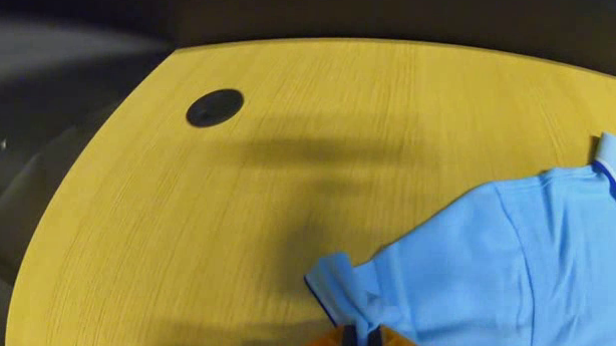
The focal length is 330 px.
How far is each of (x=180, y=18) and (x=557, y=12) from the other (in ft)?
1.259

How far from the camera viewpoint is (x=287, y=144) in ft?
0.759

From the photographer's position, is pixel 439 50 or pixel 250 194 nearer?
pixel 250 194

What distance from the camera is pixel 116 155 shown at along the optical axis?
0.875 feet

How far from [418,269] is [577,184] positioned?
13.0 cm

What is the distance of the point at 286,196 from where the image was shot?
0.203 m

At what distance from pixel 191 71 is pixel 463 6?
288 millimetres

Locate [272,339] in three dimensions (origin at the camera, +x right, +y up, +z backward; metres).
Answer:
(-0.023, -0.096, -0.147)

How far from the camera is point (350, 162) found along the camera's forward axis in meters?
0.210

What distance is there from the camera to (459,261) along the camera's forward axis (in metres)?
0.151

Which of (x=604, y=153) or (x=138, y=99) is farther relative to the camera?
(x=138, y=99)

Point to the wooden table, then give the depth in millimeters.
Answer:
(167, 246), 194 millimeters

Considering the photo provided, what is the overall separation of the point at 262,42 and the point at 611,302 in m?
0.413

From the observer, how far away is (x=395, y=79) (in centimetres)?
26.3

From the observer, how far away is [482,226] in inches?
6.31

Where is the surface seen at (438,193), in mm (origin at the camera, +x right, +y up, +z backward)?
(78, -13, -183)

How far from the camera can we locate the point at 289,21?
0.306 meters

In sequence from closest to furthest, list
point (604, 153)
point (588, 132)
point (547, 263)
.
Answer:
point (547, 263) < point (604, 153) < point (588, 132)

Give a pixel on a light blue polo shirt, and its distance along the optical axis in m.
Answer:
[588,296], 0.115 m
